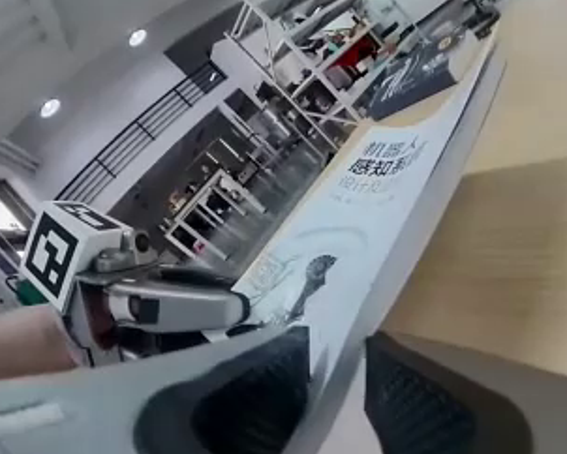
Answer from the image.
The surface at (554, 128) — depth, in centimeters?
18.1
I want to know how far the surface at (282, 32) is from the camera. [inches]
83.0
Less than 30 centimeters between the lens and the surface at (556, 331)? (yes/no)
Yes
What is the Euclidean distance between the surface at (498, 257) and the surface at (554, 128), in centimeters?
14.5
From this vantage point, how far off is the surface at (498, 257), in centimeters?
17.8
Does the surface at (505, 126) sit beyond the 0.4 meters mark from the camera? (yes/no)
No
